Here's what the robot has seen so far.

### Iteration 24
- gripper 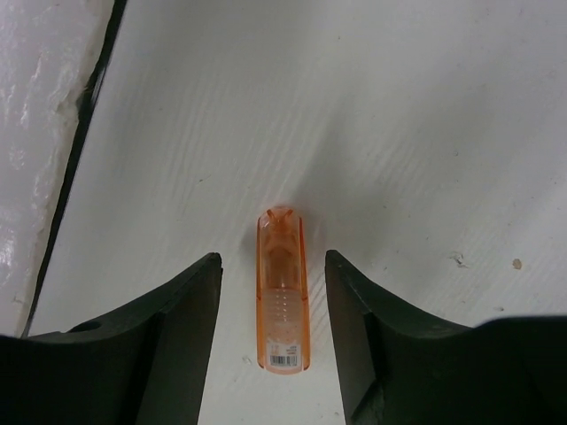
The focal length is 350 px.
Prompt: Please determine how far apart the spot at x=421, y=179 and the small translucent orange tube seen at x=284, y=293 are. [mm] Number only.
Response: 80

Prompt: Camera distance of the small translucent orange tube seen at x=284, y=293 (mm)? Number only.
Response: 161

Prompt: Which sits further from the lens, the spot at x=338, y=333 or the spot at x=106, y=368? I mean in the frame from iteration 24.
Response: spot at x=338, y=333


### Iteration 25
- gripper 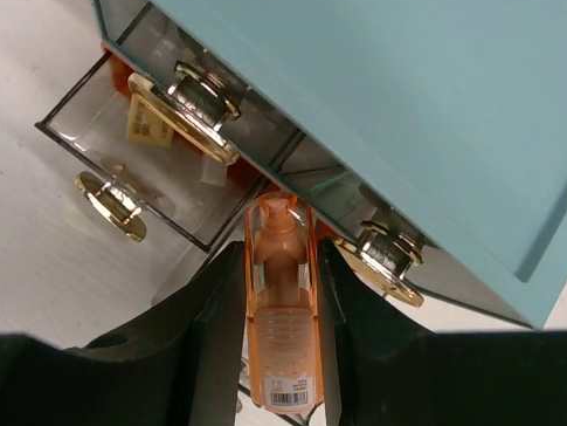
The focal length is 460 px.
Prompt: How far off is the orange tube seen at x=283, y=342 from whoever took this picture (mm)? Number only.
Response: 152

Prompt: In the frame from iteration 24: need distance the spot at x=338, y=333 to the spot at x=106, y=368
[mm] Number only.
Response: 74

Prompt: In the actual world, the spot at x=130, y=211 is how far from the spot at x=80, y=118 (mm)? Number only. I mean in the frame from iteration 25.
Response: 71

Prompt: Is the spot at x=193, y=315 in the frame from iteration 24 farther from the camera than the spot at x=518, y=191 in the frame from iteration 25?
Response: no

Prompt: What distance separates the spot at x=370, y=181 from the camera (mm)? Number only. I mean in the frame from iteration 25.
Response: 121

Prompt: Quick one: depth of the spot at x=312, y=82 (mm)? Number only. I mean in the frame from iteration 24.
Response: 147

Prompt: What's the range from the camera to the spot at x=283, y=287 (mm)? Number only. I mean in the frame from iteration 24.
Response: 161

